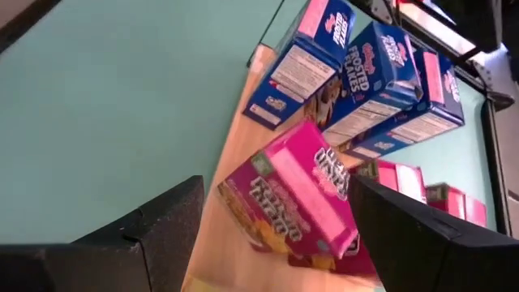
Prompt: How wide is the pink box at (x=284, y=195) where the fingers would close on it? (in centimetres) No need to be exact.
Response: 7

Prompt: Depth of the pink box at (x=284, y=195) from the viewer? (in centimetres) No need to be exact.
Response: 14

